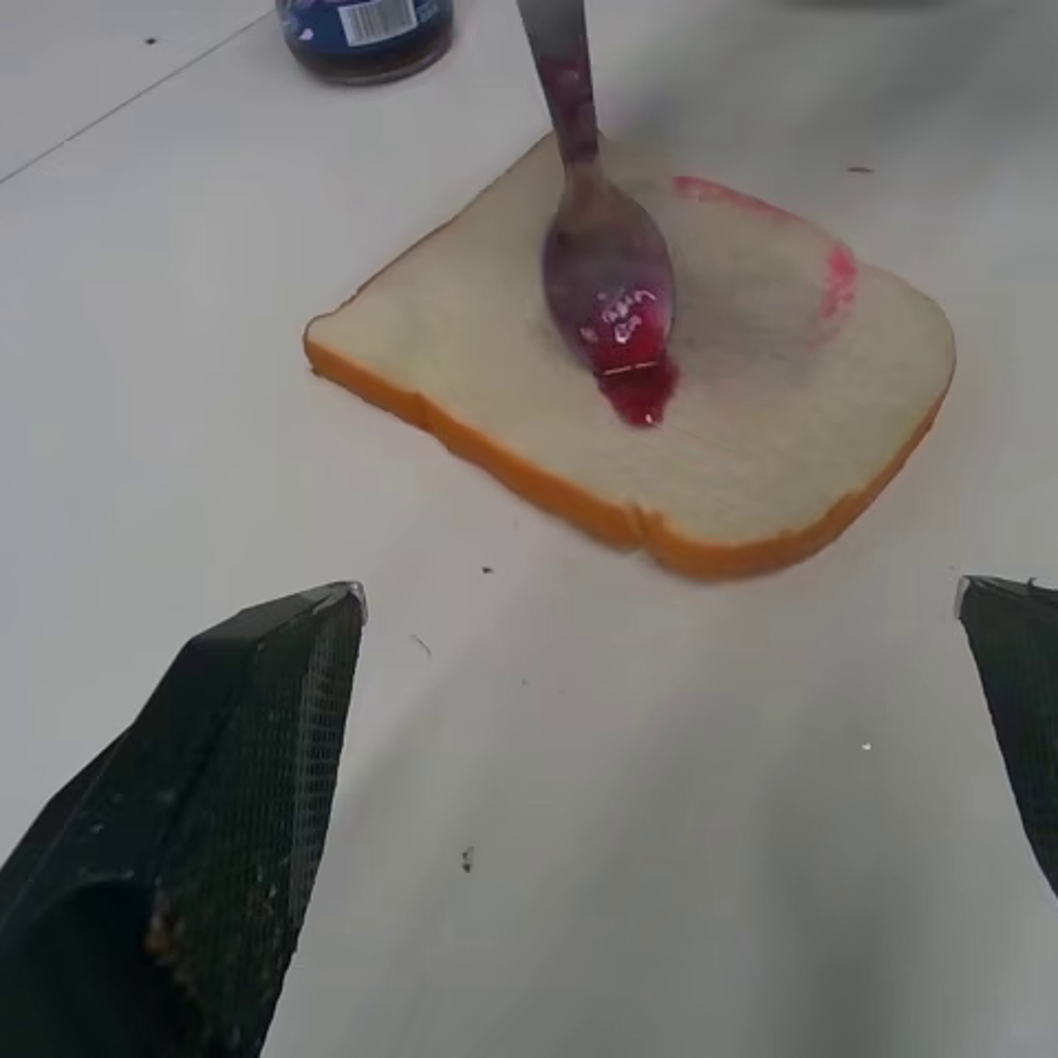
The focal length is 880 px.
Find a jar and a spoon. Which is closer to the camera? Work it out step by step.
Jar: pixel (355, 42), depth ≈ 27.4 cm
Spoon: pixel (609, 287), depth ≈ 18.9 cm
Compare the depths: 18.9 < 27.4
Answer: spoon
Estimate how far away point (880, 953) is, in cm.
13.8
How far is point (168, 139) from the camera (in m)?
0.281
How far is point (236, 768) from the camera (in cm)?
6.8
